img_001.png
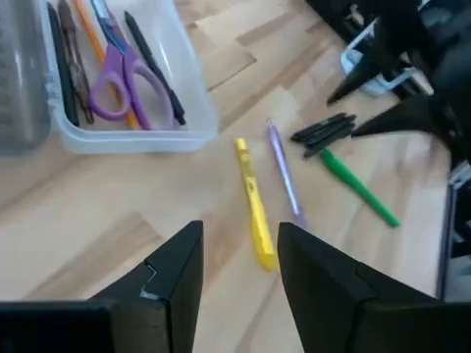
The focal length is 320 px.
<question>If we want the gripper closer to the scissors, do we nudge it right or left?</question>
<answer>left</answer>
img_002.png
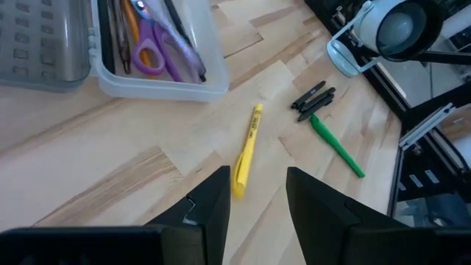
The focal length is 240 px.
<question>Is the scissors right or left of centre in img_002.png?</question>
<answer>left</answer>
